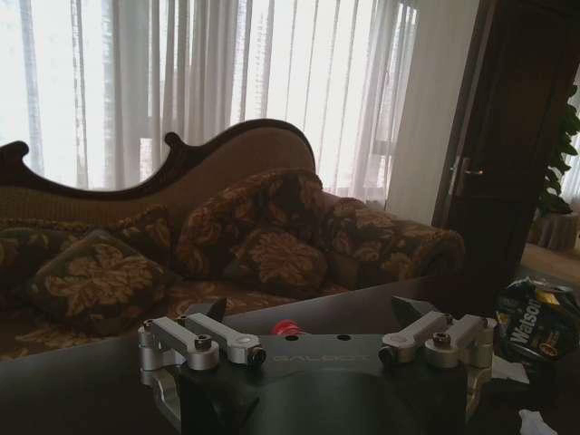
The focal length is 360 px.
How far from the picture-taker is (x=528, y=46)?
2014 millimetres

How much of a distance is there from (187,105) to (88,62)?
531 millimetres

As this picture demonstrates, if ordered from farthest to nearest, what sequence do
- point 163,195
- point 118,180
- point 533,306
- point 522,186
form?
point 522,186 → point 118,180 → point 163,195 → point 533,306

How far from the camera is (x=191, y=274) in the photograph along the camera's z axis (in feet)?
4.593

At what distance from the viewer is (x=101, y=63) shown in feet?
5.937

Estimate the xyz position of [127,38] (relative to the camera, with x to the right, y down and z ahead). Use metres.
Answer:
(-0.856, -0.949, 1.844)

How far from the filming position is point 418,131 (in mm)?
2333

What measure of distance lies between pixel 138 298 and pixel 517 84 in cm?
228.3

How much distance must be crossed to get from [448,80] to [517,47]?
1.230ft

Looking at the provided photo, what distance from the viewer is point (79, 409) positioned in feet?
1.049

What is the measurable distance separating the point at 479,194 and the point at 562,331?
1.965 meters

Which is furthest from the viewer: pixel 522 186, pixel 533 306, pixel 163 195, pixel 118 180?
pixel 522 186

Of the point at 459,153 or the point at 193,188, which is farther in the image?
the point at 459,153

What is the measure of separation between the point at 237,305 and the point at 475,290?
79.5 centimetres

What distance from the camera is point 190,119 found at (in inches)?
84.24

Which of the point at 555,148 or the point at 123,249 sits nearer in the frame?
the point at 123,249

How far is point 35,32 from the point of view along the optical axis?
1.640 metres

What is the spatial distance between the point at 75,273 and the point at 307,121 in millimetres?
1902

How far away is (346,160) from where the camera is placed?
2.890 m

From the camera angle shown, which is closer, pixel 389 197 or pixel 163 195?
pixel 163 195

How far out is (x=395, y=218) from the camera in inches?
59.13

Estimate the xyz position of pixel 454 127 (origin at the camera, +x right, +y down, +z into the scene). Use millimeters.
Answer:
(964, -556, 2113)

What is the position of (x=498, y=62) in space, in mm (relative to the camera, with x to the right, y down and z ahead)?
(1146, -881, 1967)
